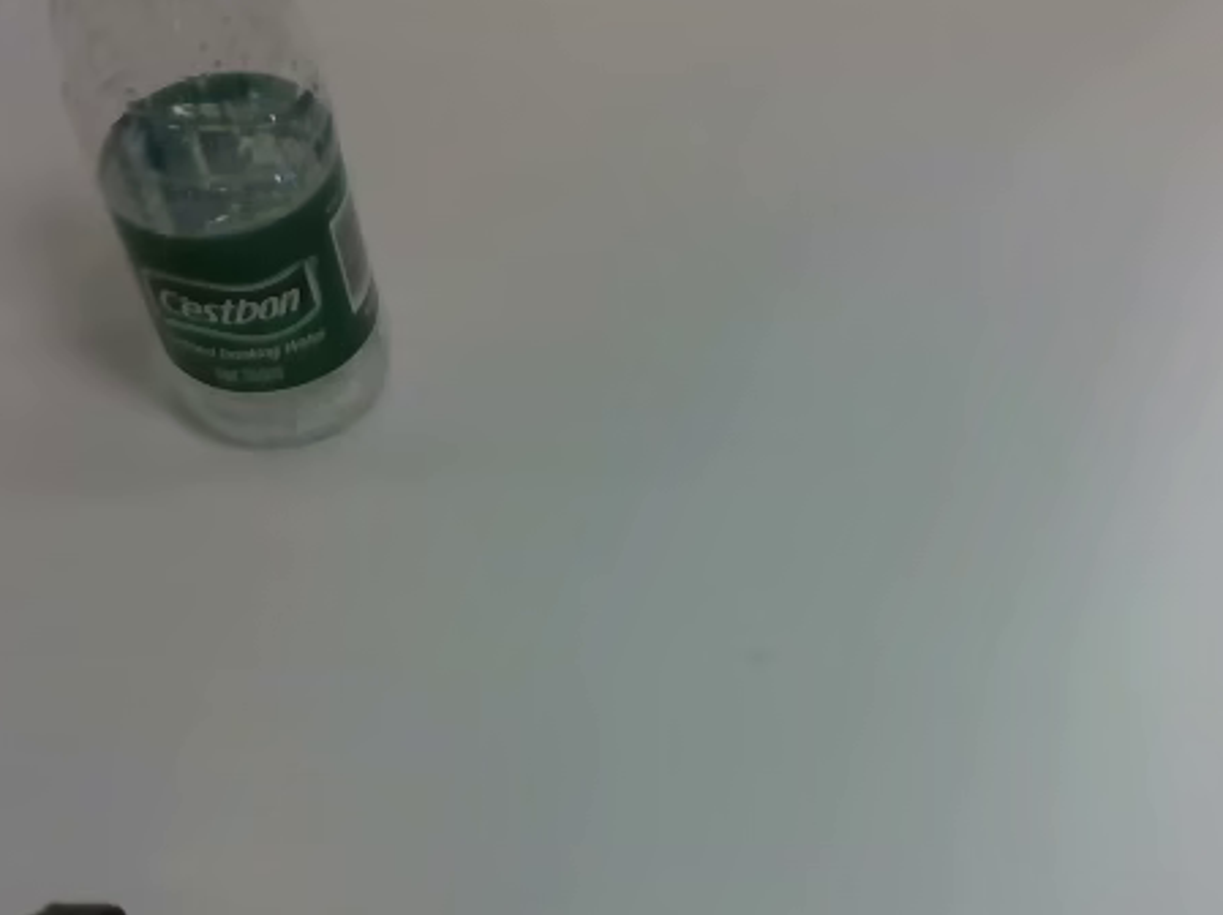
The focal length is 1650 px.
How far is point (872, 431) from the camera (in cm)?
46.6
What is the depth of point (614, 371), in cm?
46.8
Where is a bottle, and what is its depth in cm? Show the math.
Location: (192, 88)
Edge pixels: (117, 229), (340, 155)
Apparent span = sqrt((340 - 117)^2 + (229 - 155)^2) = 235 px
True span ≈ 5.3 cm
Depth = focal length * true span / apparent span = 1650 * 5.3 / 235 = 37.2 cm
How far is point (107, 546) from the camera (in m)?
0.411
